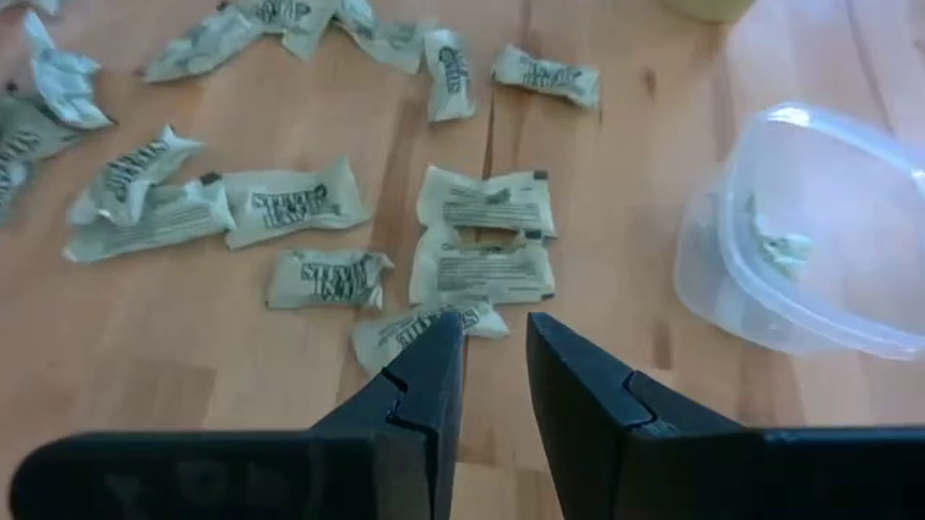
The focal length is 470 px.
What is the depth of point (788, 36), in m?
0.280
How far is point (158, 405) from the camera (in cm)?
16.0
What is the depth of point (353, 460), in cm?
3.5
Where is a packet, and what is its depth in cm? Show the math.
Pixel: (554, 78)
Edge pixels: (496, 61), (598, 90)
Apparent span = sqrt((598 - 496)**2 + (90 - 61)**2) = 106 px
Physical span ~ 5.4 cm
Distance from the camera = focal length * physical span / apparent span = 470 * 5.4 / 106 = 23.9 cm
